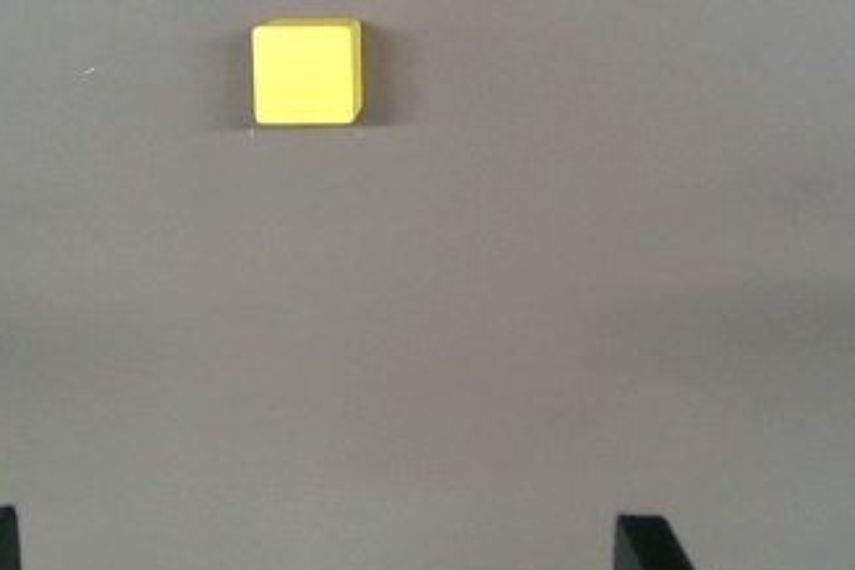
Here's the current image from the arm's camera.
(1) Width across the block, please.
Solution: 2.2 inches
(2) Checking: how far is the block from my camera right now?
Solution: 19.9 inches
